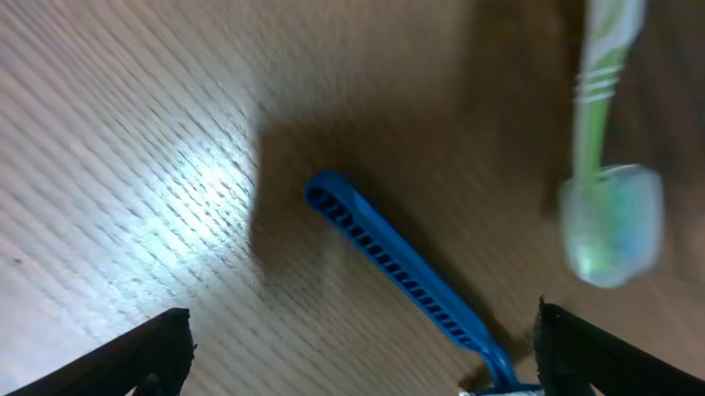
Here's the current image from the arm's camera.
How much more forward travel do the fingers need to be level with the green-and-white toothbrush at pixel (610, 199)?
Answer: 29 millimeters.
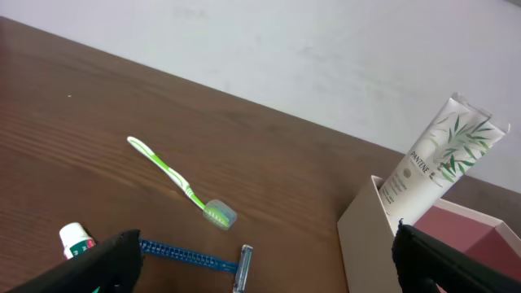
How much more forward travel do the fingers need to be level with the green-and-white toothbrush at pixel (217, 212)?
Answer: 163 millimeters.
